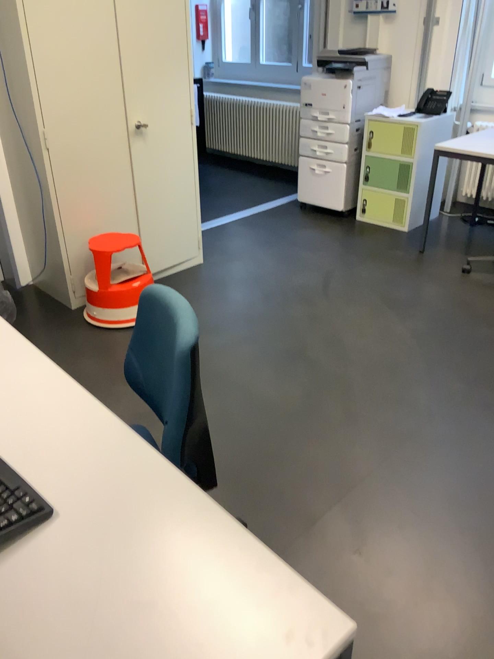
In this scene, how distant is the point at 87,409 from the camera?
1.19m

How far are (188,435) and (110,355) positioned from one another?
1.55 metres

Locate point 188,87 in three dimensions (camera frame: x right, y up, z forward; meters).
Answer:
(-0.35, 1.42, 3.32)

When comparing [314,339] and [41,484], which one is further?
[314,339]

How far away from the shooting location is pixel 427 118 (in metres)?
3.93

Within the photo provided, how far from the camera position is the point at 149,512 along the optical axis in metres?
0.94

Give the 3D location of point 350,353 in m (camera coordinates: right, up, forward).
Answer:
(0.52, -0.15, 2.72)

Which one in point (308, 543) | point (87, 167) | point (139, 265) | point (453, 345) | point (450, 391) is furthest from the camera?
point (139, 265)

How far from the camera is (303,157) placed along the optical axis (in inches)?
177

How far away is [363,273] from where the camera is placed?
11.7 ft

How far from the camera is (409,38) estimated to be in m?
4.29

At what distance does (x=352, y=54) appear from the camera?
4.34m

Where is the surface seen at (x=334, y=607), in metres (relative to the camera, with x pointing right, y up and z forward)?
(0.24, -0.78, 1.51)

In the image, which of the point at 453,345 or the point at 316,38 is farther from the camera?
the point at 316,38

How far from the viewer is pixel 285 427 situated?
7.36ft

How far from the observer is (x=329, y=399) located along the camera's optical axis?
2.40 metres

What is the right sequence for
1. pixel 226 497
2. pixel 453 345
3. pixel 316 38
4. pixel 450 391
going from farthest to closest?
pixel 316 38 → pixel 453 345 → pixel 450 391 → pixel 226 497

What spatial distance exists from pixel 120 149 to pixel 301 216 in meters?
1.89

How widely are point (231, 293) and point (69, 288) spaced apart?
94 centimetres

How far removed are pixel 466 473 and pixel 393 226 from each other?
2706mm

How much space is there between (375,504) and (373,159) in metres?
3.08

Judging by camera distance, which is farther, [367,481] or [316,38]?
[316,38]

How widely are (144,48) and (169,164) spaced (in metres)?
0.65
